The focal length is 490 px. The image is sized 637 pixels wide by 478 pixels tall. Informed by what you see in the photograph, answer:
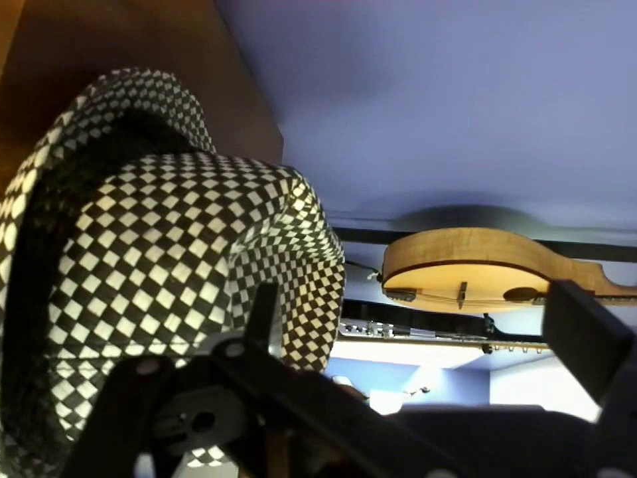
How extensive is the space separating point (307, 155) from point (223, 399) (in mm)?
529

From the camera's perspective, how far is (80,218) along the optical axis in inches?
7.80

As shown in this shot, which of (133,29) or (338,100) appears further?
(338,100)

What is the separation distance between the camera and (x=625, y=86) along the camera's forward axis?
442 millimetres

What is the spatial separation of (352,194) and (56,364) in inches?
22.07

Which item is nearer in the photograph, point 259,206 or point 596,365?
point 596,365

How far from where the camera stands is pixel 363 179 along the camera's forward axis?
0.67 m

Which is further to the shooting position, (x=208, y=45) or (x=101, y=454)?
(x=208, y=45)

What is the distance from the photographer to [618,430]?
78mm

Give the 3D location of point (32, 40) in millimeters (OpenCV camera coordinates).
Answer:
(-117, -82, 202)

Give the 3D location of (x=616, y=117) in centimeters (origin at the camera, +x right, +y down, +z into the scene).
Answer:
(29.7, -12.1, 48.3)

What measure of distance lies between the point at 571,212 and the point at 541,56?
1.087ft

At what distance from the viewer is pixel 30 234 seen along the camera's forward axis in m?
0.18

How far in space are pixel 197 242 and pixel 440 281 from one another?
0.63m

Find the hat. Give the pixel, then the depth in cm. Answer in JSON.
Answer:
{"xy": [146, 245], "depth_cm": 19.0}

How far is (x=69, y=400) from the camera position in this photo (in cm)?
18.9

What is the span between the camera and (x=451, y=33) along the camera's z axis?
0.41 meters

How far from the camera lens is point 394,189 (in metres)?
0.68
